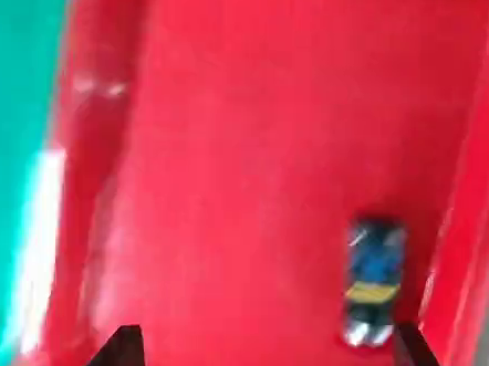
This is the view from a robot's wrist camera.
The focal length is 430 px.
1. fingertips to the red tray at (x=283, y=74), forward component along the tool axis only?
12 cm along the approach axis.
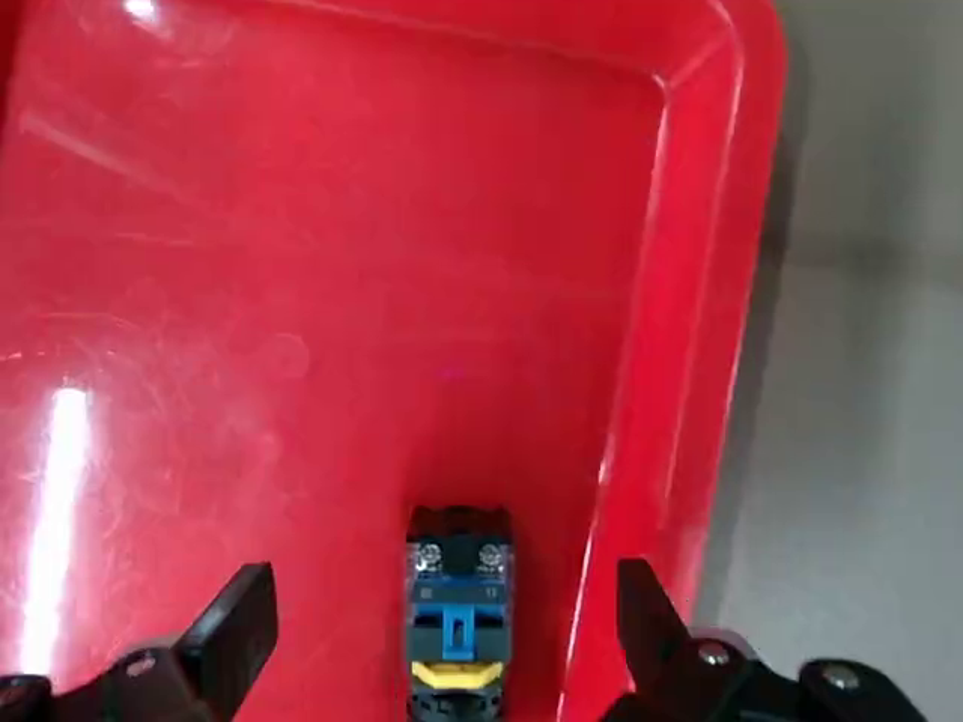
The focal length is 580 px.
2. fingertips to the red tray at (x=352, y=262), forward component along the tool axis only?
4 cm along the approach axis.
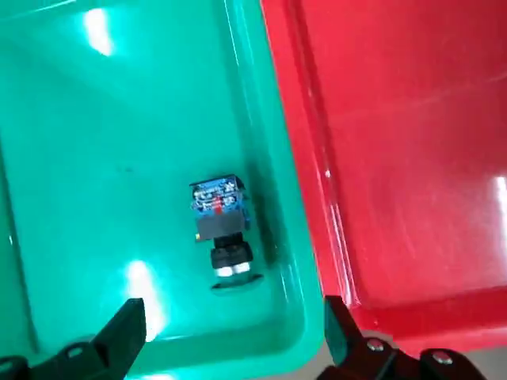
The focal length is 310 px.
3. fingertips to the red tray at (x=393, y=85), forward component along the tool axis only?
9 cm along the approach axis.
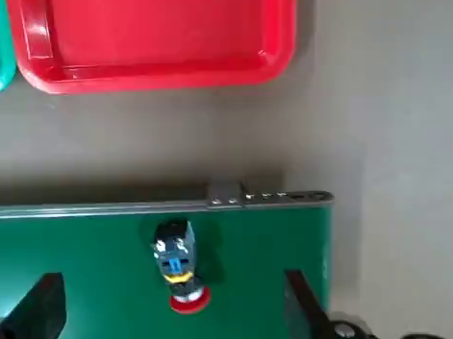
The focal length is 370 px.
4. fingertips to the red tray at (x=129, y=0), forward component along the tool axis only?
23 cm along the approach axis.
